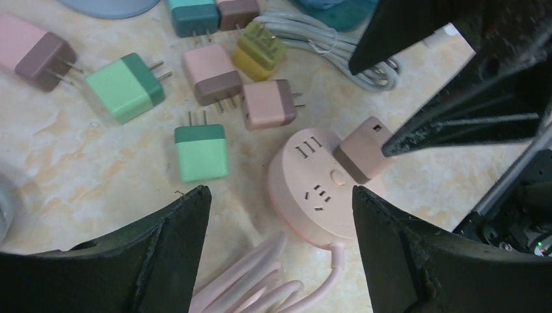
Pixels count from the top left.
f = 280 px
**Side of the teal plug at (194, 13) with respect to the end effector: left or right?**
left

**Along the gripper's forward direction, how far do the fingertips have left to the green plug at (127, 88) in inches? Just the number.**
4.0

**How far is the green plug at (127, 88) displaced sideways from the gripper fingers in inches? Just the number. Positive means right.**
-4.8

**What is the depth value of the teal plug at (194, 13) in inches? Just the number.**
10.0

